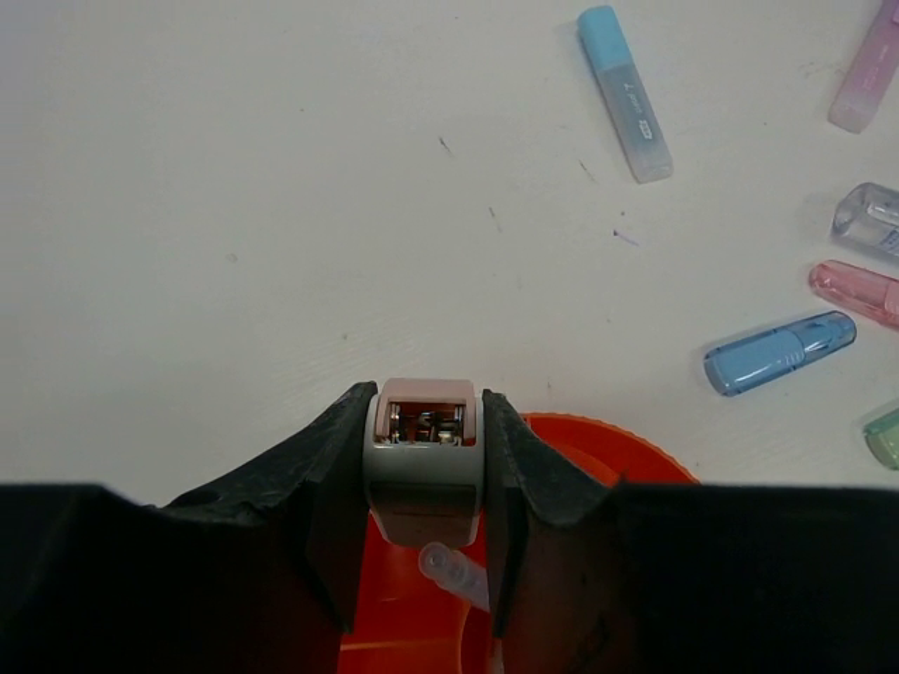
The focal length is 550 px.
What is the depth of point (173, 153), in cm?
33.3
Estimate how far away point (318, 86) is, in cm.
34.5
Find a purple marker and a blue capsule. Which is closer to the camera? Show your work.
Purple marker: pixel (863, 90), depth ≈ 33.5 cm
Blue capsule: pixel (747, 364), depth ≈ 28.7 cm
Depths: 28.7 < 33.5
Closer to the camera: blue capsule
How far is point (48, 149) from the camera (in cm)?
33.4
